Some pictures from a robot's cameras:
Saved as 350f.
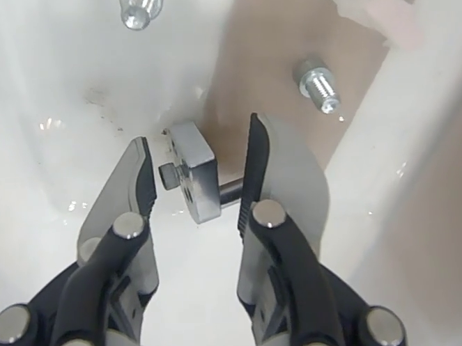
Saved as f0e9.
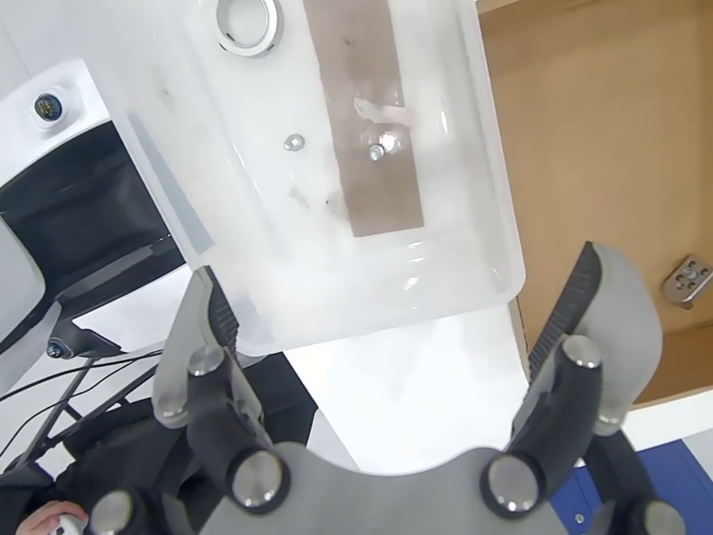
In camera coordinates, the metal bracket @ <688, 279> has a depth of 290 mm.
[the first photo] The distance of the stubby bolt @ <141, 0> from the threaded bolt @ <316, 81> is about 66 mm.
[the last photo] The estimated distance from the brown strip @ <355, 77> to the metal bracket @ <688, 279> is 320 mm.
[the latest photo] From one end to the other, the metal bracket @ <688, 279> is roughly 42 mm.
